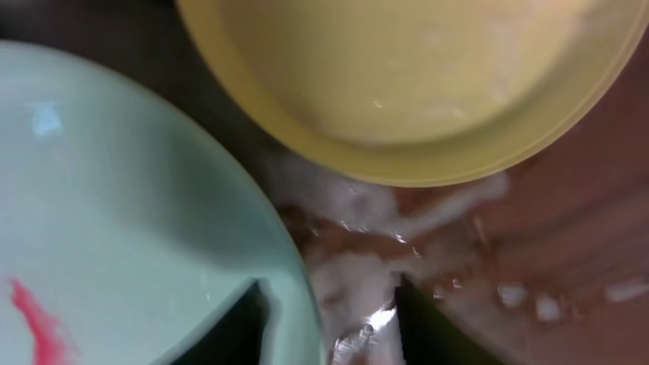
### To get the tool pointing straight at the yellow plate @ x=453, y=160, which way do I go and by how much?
Right: 0.057 m, up: 0.020 m

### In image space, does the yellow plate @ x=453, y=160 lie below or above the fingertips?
Above

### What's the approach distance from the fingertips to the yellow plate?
0.061 m

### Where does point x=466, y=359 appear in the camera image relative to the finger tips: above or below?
Below

